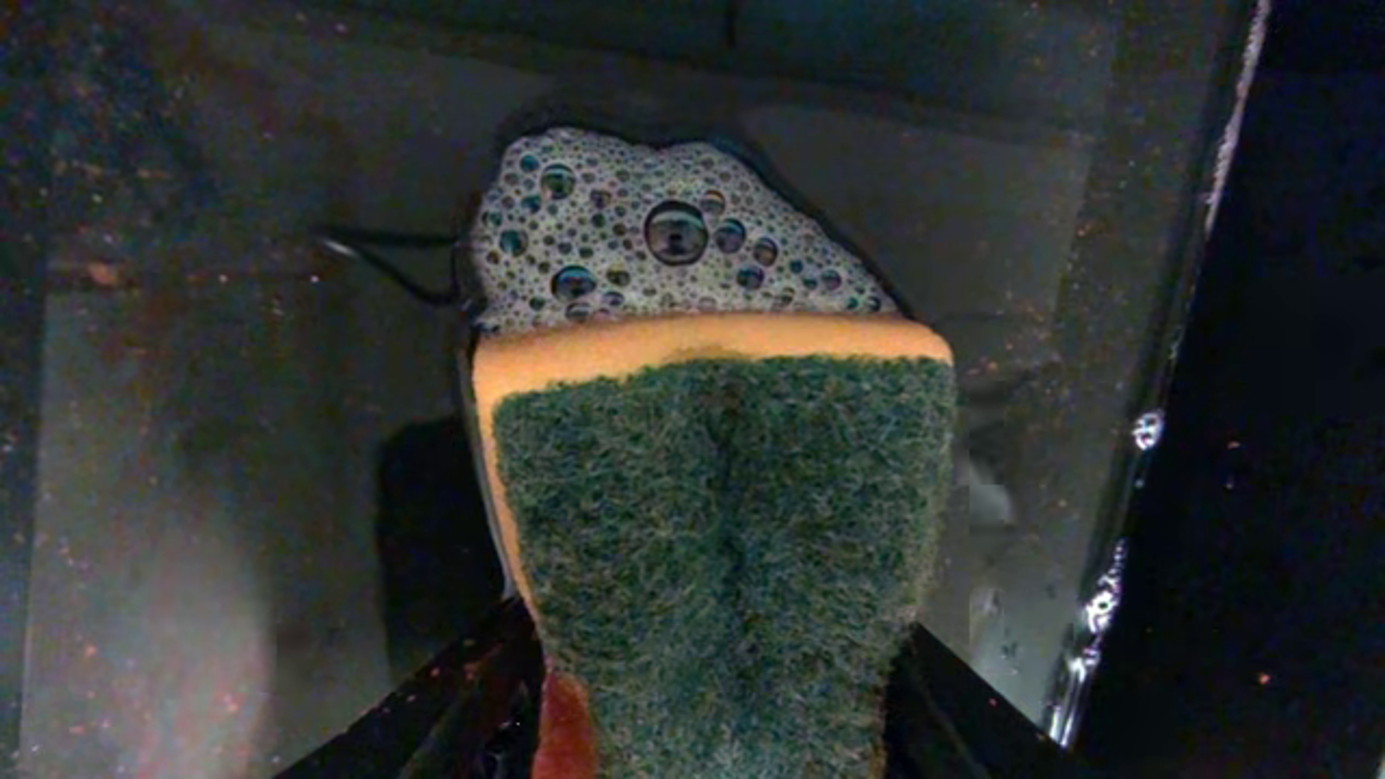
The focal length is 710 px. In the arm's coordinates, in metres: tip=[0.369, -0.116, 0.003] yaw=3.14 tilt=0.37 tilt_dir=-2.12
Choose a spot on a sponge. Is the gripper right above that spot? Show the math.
Sponge: at (726, 544)
Where the gripper would land: (692, 639)
Gap right in the picture: about 0.001 m
Gap up in the picture: about 0.018 m
Picture right, in the arm's axes = (cos(yaw), sin(yaw)) = (cos(3.14), sin(3.14)) = (-1.000, 0.002)
Picture up, in the arm's axes = (-sin(yaw), cos(yaw)) = (-0.002, -1.000)
Move = gap right * picture right + gap up * picture up = 0.001 * (-1.000, 0.002) + 0.018 * (-0.002, -1.000) = (-0.001, -0.018) m
Target = tip + move = (0.369, -0.116) + (-0.001, -0.018) = (0.368, -0.134) m
Distance to move = sqrt((-0.001)^2 + (-0.018)^2) = 0.018 m
Lined up (within 0.02 m)? 0.018 < 0.02, so yes
